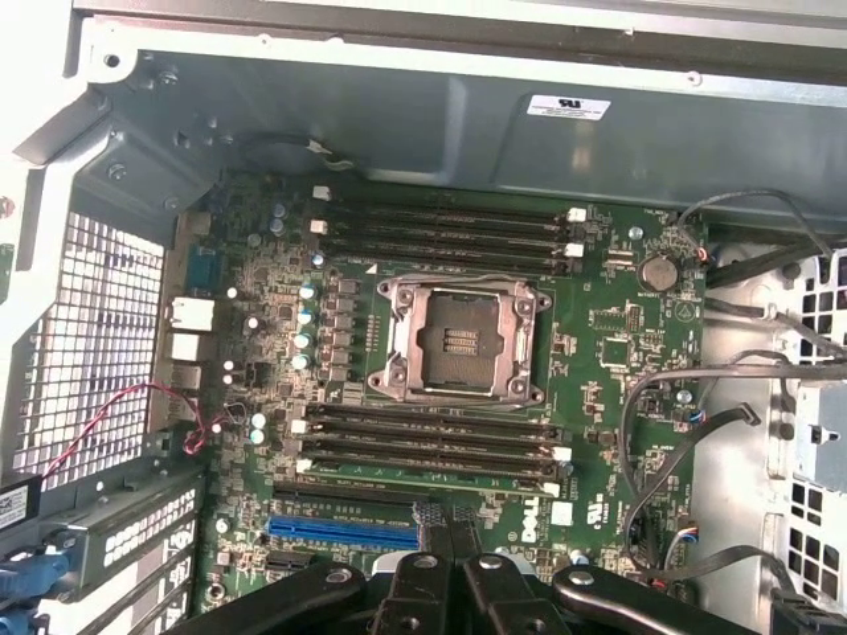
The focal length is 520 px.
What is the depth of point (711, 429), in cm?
28.6
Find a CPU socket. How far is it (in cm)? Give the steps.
Pixel: (459, 338)
Opposite edges: (458, 403), (460, 278)
Size in pixels = √((460 - 458)² + (403 - 278)²) = 125 px
True size ≈ 7.3 cm
Depth = focal length × true size / size in pixels = 520 × 7.3 / 125 = 30.4 cm
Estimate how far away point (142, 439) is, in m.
0.271
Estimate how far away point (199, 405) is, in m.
0.299
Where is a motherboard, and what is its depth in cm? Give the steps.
Pixel: (430, 351)
Opposite edges: (198, 391), (622, 397)
Size in pixels = √((622 - 198)² + (397 - 391)²) = 424 px
True size ≈ 24.9 cm
Depth = focal length × true size / size in pixels = 520 × 24.9 / 424 = 30.5 cm
